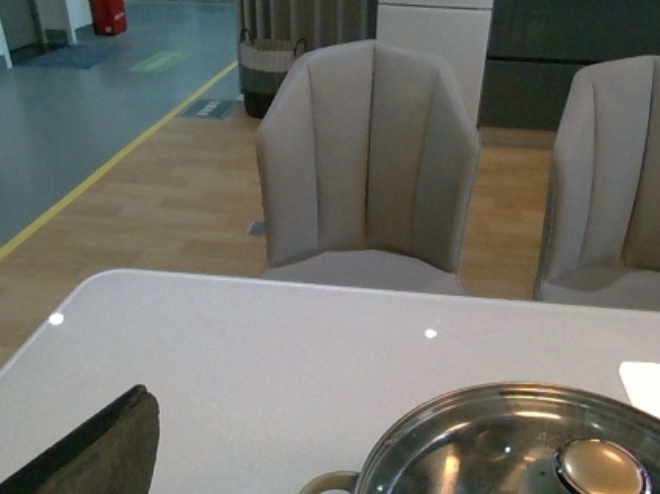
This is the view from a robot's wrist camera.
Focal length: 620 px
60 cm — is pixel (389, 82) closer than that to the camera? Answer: no
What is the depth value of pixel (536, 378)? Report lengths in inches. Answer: 25.4 in
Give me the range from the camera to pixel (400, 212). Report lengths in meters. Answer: 1.443 m
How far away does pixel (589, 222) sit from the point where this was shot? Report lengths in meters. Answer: 1.360 m
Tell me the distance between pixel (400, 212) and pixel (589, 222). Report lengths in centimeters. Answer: 42.3 cm
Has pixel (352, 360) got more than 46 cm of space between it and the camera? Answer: yes
